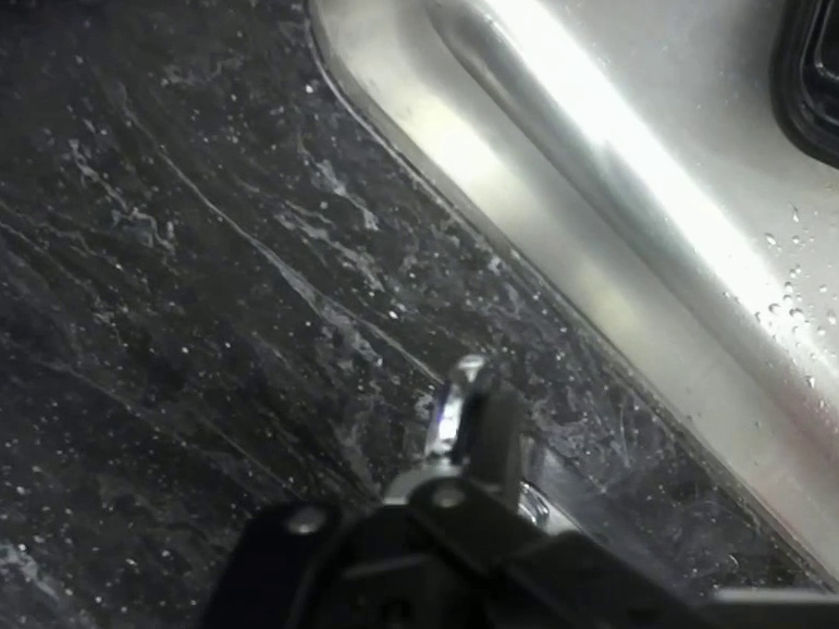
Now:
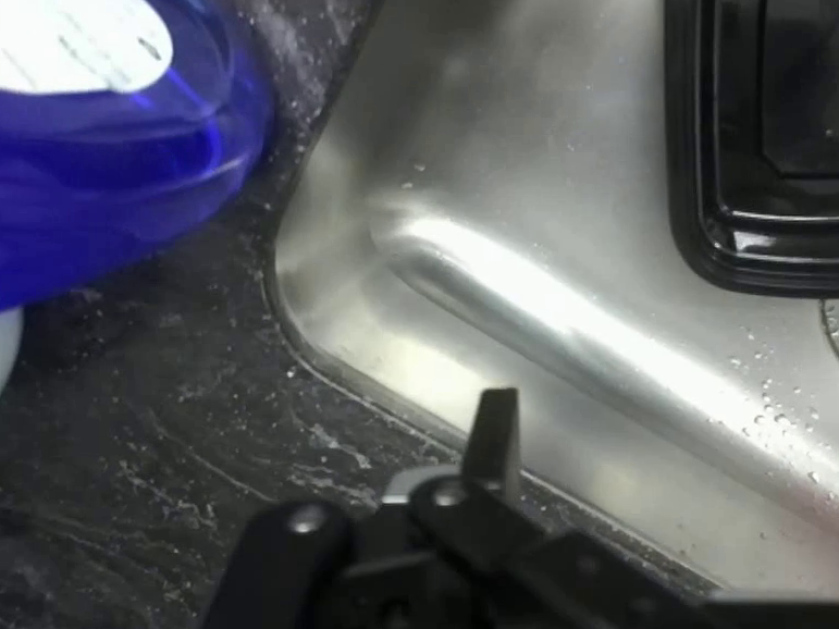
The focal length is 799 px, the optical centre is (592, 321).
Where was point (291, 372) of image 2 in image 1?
[310, 87]
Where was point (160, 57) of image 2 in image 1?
out of view
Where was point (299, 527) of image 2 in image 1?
on the gripper
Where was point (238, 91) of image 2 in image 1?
out of view
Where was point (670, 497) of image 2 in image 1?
[679, 359]
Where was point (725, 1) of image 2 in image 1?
out of view
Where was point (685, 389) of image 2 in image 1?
[709, 253]
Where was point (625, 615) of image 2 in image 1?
on the gripper
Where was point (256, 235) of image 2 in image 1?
out of view
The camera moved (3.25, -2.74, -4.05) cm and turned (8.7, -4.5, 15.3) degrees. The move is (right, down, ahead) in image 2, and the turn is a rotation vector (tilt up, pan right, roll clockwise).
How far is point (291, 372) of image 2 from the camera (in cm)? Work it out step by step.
Same point in image 1: (310, 87)
Lens distortion: small
Corrected for the turn = (310, 87) rotated by (-8.7, 4.5, -15.3) degrees = (351, 286)
Parallax in y = 286 - 372 = -86 px
Pixels from centre = 286 - 321 = -35 px
Depth = (focal length · move down - pixels from centre · move ahead) / parallax = (799 · (-2.74) - (-35) · (-4.05)) / (-86) = (-2189.26 - 141.75) / (-86) = -2331.01 / (-86) = 27.1 cm
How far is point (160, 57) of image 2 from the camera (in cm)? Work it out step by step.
Same point in image 1: out of view, so can't triangulate
Depth by eye ≈ 18.0 cm
